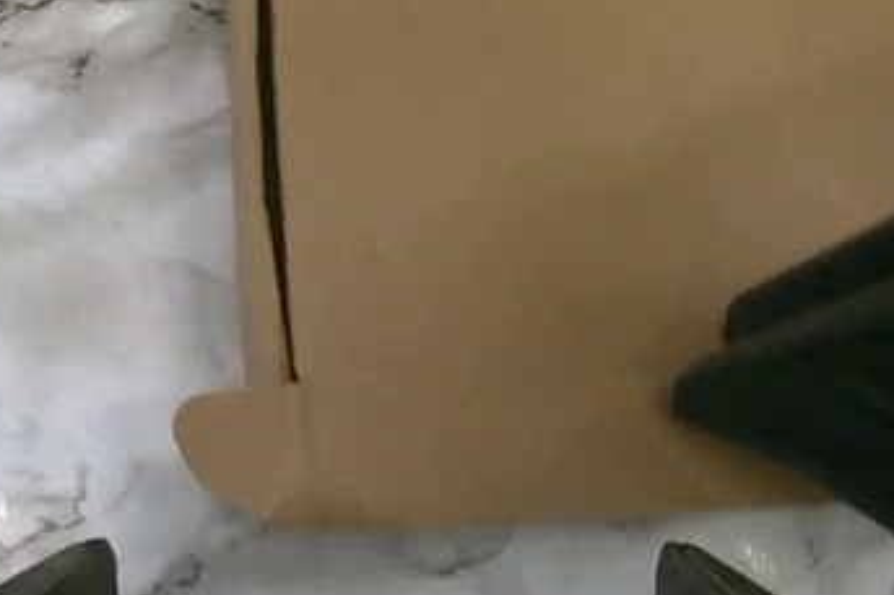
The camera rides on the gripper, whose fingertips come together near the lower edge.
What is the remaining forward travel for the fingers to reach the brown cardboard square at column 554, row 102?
Around 12.6 centimeters to go.

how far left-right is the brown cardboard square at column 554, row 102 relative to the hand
3.6 centimeters right.

